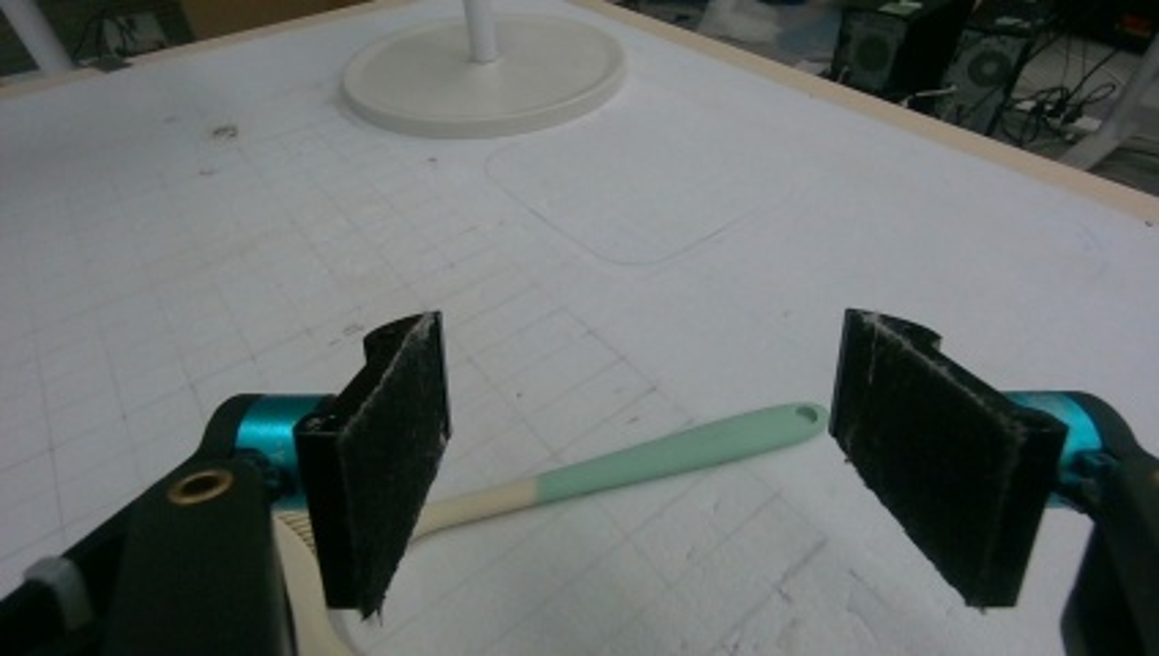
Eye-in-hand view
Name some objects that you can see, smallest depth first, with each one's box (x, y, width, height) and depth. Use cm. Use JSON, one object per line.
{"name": "green handled brush", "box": [279, 405, 549, 142], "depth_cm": 20.6}
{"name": "white round stand base", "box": [344, 16, 282, 123], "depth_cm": 42.1}

